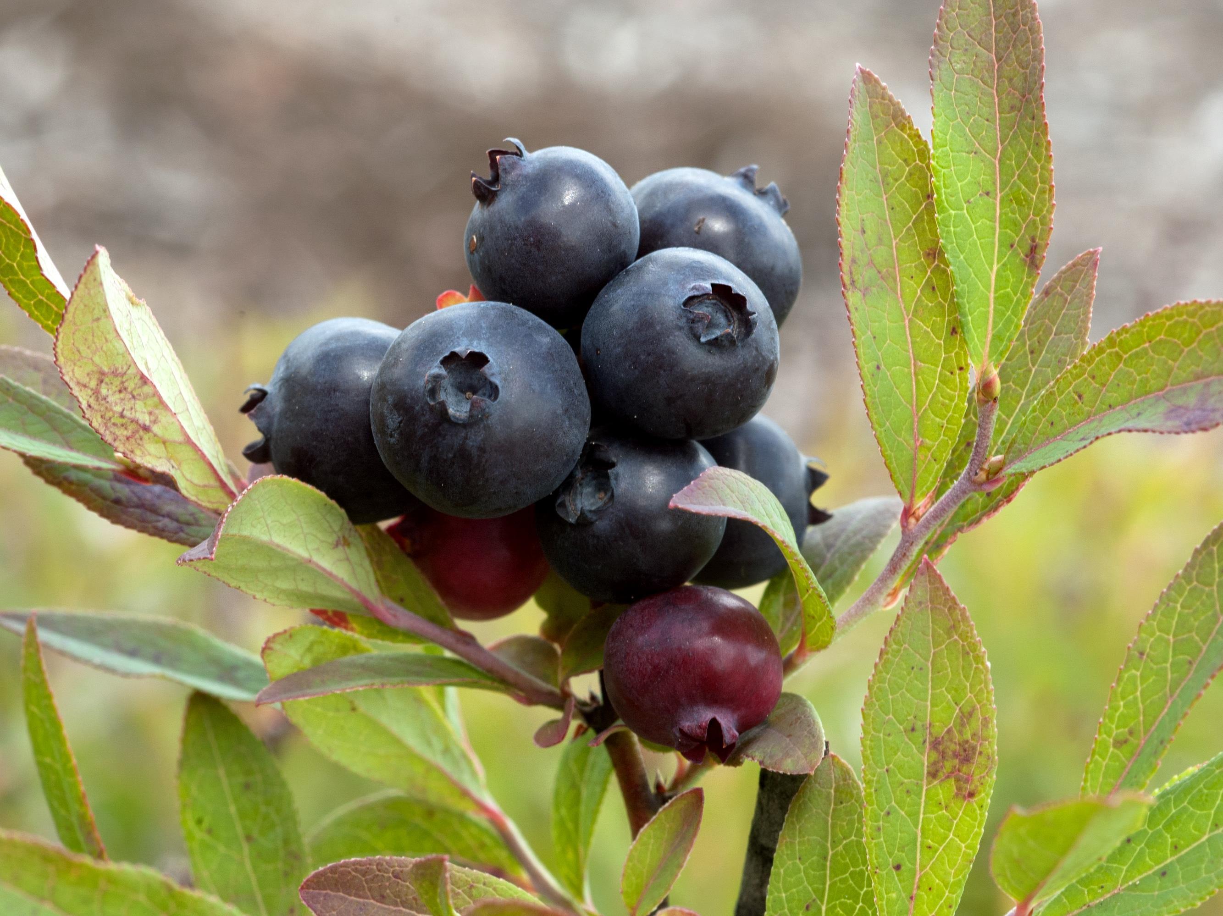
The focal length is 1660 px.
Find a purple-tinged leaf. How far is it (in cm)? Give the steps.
Pixel: (899, 291)
Endpoints: (870, 71), (925, 497)
Span in the image = √((925 − 870)² + (497 − 71)²) = 430 px
True span ≈ 2.0 cm
Distance = focal length × true span ÷ span in the image = 1660 × 2.0 ÷ 430 = 7.7 cm
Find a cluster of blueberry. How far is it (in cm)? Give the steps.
Pixel: (536, 400)
Endpoints: (472, 175), (736, 733)
Span in the image = √((736 − 472)² + (733 − 175)²) = 617 px
True span ≈ 2.8 cm
Distance = focal length × true span ÷ span in the image = 1660 × 2.8 ÷ 617 = 7.5 cm
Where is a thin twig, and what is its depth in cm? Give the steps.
Pixel: (923, 527)
Endpoints: (789, 671), (997, 402)
Span in the image = √((997 − 789)² + (671 − 402)²) = 340 px
True span ≈ 1.7 cm
Distance = focal length × true span ÷ span in the image = 1660 × 1.7 ÷ 340 = 8.3 cm
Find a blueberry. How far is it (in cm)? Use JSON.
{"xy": [479, 410], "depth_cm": 7.2}
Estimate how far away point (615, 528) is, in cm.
7.5
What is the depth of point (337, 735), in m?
0.095
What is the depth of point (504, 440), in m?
0.072
